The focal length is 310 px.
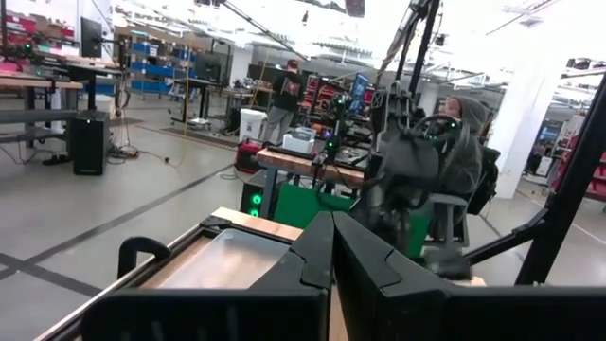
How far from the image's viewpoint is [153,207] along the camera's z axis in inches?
105.84

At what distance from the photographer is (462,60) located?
460.3 cm

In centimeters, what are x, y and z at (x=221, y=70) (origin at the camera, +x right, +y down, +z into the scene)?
(-143.3, -175.0, 522.8)

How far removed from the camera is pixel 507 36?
4336mm

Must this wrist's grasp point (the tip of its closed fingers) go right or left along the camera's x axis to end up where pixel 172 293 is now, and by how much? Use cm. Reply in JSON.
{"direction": "left", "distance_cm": 2.5}

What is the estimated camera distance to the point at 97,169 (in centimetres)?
310.4

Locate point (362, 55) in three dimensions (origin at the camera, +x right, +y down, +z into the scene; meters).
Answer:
(0.912, -1.871, 4.869)

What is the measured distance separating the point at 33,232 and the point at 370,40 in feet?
15.293

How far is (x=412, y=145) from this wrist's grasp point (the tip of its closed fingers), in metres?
0.290

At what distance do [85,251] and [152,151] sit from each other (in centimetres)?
247.5

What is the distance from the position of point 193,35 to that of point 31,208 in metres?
3.989

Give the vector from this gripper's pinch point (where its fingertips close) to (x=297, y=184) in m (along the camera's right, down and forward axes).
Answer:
(-0.052, 0.047, 1.689)

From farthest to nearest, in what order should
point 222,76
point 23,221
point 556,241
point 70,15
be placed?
point 222,76 → point 70,15 → point 23,221 → point 556,241

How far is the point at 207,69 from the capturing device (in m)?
5.252

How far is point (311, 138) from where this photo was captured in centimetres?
201.6

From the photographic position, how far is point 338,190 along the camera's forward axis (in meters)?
1.776

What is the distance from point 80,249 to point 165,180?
143.1 centimetres

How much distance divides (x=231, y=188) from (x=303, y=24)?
3096mm

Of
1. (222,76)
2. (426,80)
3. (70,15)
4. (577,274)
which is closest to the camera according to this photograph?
(577,274)

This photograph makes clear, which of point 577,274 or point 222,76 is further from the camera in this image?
point 222,76

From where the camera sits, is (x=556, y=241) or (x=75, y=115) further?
(x=75, y=115)

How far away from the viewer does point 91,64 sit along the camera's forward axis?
3.602 meters

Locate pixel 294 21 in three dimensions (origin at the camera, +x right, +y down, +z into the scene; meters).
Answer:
(-0.162, -2.461, 4.956)

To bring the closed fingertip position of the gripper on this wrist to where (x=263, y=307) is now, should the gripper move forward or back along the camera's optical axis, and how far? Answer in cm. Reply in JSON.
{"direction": "back", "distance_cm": 7.4}

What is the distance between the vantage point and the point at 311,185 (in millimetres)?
1769

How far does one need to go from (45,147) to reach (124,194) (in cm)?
149.9
